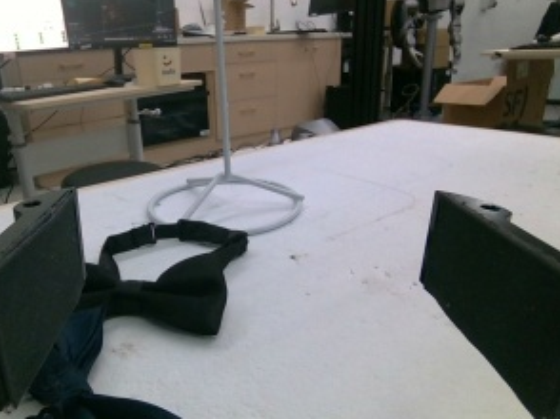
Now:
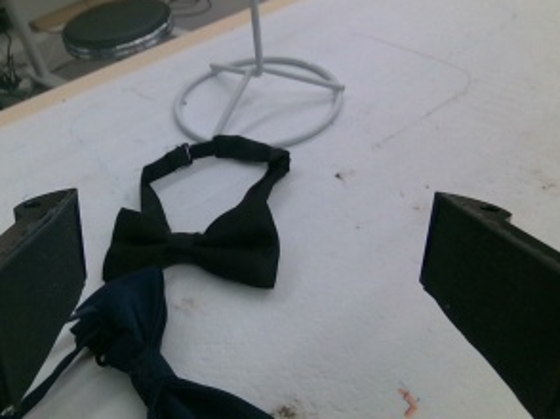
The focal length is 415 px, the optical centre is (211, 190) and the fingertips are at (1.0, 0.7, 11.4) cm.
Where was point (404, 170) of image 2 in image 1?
[355, 255]
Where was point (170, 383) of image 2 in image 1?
[85, 396]
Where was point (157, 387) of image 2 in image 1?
[71, 397]
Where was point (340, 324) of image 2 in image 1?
[282, 370]
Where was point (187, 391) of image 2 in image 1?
[101, 403]
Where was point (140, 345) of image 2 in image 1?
[63, 361]
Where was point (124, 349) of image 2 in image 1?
[46, 369]
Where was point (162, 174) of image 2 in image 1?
[126, 248]
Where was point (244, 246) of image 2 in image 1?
[192, 294]
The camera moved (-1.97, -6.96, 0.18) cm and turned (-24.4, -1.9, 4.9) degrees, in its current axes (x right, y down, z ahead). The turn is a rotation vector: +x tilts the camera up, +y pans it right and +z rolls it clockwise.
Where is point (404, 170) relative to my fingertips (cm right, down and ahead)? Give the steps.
In image 1: (355, 255)
Lens distortion: small
With the camera's turn undone = (355, 255) rotated by (24.4, 1.9, -4.9) degrees = (373, 61)
Shift in y = 61 - 170 = -109 px
Pixels from centre = 61 - 190 = -129 px
Depth = (focal length * move down - pixels from centre * move ahead) / shift = (415 * (-6.96) - (-129) * 0.18) / (-109) = (-2888.4 - (-23.22)) / (-109) = -2865.18 / (-109) = 26.3 cm
Right of the camera = (x - centre x) * depth / focal length = (404 - 211) * 26.3 / 415 = 12.2 cm
Down from the camera = (y - centre y) * depth / focal length = (170 - 190) * 26.3 / 415 = -1.3 cm
From the fingertips = (right, down, depth) - fingertips = (12.2, -1.3, 26.3) - (1.0, 0.7, 11.4) = (11.2, -2.0, 14.9) cm
Between the fingers? no
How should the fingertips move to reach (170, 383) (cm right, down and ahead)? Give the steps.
In image 1: (85, 396)
Lens distortion: small
With the camera's turn undone = (85, 396) rotated by (24.4, 1.9, -4.9) degrees = (121, 212)
Shift in y = 212 - 383 = -171 px
Pixels from centre = 212 - 190 = 22 px
Depth = (focal length * move down - pixels from centre * move ahead) / shift = (415 * (-6.96) - 22 * 0.18) / (-171) = (-2888.4 - 3.96) / (-171) = -2892.36 / (-171) = 16.9 cm
Right of the camera = (x - centre x) * depth / focal length = (170 - 211) * 16.9 / 415 = -1.7 cm
Down from the camera = (y - centre y) * depth / focal length = (383 - 190) * 16.9 / 415 = 7.9 cm
From the fingertips = (right, down, depth) - fingertips = (-1.7, 7.9, 16.9) - (1.0, 0.7, 11.4) = (-2.7, 7.2, 5.5) cm
Between the fingers? no
